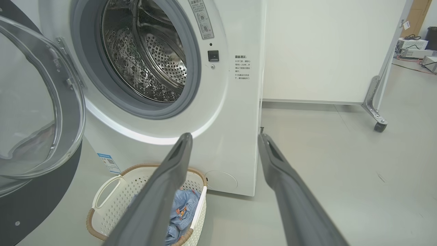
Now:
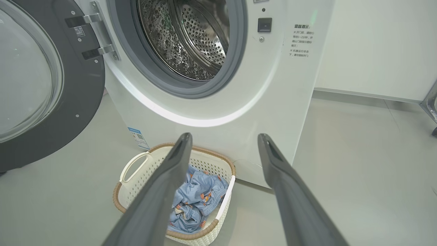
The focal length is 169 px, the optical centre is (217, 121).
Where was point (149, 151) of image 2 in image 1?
[121, 175]
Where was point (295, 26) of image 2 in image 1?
[236, 56]
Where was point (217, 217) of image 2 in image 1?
[191, 226]
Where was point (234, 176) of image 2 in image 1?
[205, 187]
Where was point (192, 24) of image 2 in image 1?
[157, 50]
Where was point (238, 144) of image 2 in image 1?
[206, 156]
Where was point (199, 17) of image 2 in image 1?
[163, 44]
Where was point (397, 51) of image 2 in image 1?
[335, 63]
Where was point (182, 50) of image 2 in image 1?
[149, 74]
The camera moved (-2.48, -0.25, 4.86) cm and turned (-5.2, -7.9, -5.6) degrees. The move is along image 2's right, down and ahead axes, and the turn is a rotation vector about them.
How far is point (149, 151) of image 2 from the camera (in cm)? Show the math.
Match in image 1: (121, 175)
Lens distortion: small
Without the rotation = (121, 175) rotated by (5.2, 7.9, 5.6) degrees = (148, 148)
Disparity in y = 148 - 151 = -3 px, too small to triangulate
Estimated depth: about 50.8 cm
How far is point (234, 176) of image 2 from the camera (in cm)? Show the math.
Match in image 1: (205, 187)
Lens distortion: small
Without the rotation = (205, 187) rotated by (5.2, 7.9, 5.6) degrees = (223, 169)
Disparity in x = 223 - 234 = -11 px
Pixels from centre = 223 - 217 = 6 px
Depth = (focal length * move right - pixels from centre * move ahead) / disparity = (169 * (-2.48) - 6 * 4.86) / (-11) = (-419.12 - 29.16) / (-11) = -448.28 / (-11) = 40.8 cm
